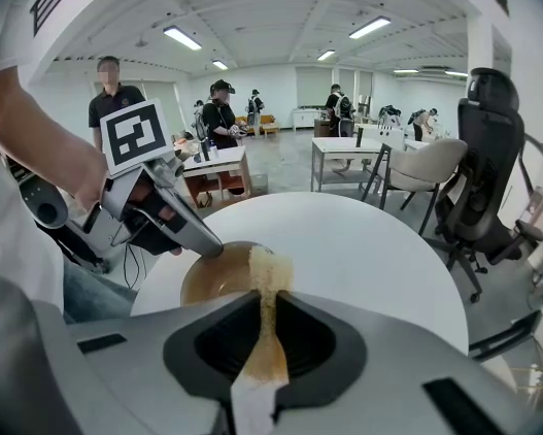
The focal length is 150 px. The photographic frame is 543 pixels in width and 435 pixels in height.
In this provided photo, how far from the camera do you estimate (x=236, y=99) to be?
14.981 ft

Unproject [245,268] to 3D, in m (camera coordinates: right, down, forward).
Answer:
(-0.032, 0.063, 0.185)

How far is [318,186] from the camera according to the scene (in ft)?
4.82

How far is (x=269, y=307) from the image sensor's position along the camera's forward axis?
100 mm

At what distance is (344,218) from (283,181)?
7.383ft

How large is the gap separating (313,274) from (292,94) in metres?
6.21

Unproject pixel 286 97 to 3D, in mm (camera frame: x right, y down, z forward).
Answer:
(541, -4188, 4612)

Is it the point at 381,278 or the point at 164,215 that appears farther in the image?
the point at 381,278

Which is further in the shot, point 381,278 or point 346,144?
point 346,144

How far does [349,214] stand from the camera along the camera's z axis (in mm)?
291

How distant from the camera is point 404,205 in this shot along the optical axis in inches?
46.54

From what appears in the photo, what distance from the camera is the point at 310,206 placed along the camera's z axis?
1.079ft

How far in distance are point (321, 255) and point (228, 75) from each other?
6275 mm

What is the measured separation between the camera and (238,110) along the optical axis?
479.9 centimetres

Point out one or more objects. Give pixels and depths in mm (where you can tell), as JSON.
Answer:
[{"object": "black office chair", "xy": [481, 178]}, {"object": "tan sponge", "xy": [268, 264], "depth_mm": 111}, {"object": "brown wooden bowl", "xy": [217, 271], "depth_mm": 179}]

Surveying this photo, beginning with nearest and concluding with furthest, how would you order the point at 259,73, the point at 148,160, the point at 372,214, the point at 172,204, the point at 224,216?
the point at 148,160 → the point at 172,204 → the point at 372,214 → the point at 224,216 → the point at 259,73

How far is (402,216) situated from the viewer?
1.18m

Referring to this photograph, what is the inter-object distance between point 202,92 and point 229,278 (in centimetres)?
640.3
